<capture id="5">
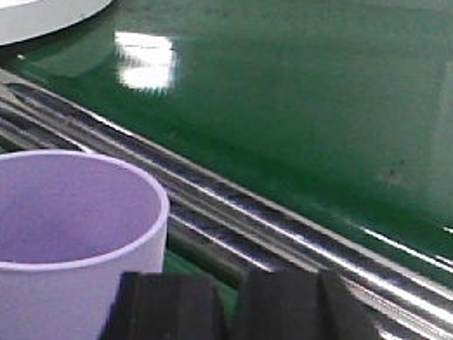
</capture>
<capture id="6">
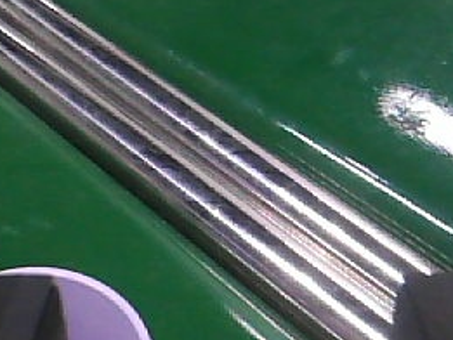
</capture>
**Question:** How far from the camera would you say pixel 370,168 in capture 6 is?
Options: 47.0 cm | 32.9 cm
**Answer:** 47.0 cm

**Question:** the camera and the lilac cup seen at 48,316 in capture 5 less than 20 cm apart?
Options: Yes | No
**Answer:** No

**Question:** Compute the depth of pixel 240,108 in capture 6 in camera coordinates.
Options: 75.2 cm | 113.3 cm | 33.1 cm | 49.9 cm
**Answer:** 49.9 cm

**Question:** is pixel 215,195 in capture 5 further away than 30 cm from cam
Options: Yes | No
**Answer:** Yes

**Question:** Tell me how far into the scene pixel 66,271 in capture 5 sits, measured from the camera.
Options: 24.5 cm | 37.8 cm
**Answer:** 24.5 cm

